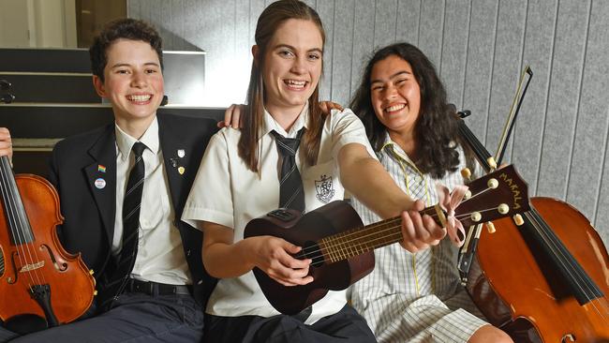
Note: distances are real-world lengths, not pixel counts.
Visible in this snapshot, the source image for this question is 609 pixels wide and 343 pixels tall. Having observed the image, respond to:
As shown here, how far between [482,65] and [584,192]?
64 centimetres

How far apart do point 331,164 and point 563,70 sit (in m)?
1.06

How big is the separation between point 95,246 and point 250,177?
18.2 inches

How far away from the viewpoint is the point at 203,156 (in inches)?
55.1

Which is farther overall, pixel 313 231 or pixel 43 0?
pixel 43 0

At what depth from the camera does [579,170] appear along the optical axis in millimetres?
1874

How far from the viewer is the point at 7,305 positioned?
1217 millimetres

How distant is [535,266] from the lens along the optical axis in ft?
4.09

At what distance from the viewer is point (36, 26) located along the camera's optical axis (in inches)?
220

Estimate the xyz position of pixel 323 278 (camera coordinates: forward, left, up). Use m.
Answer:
(1.14, -0.04, -0.23)

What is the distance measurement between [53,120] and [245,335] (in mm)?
2652

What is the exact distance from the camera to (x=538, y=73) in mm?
1949

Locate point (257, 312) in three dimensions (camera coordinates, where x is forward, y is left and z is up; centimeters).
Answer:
(129, 12, -35)

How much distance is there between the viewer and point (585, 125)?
184 centimetres

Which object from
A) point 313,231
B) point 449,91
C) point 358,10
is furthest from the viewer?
point 358,10

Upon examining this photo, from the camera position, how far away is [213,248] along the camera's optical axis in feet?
4.11

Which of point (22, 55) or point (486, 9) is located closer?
point (486, 9)

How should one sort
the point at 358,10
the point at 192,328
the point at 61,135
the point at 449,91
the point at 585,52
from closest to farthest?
the point at 192,328 → the point at 585,52 → the point at 449,91 → the point at 358,10 → the point at 61,135

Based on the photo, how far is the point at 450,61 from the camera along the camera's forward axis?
2.28m

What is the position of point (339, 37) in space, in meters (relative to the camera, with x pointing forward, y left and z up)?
(2.98, -0.20, 0.76)

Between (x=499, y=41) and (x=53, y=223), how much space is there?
1.72m

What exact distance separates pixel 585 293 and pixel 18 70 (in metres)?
3.86
